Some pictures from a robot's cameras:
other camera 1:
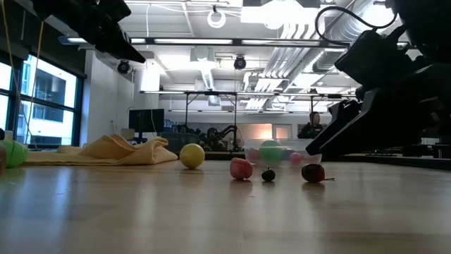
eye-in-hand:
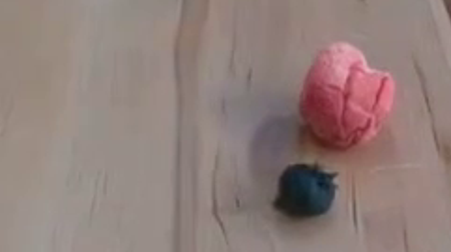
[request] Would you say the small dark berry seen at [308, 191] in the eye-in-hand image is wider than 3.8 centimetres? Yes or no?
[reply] no
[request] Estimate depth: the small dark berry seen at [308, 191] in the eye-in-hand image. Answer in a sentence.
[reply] The small dark berry seen at [308, 191] in the eye-in-hand image appears at a camera distance of 16.1 centimetres.
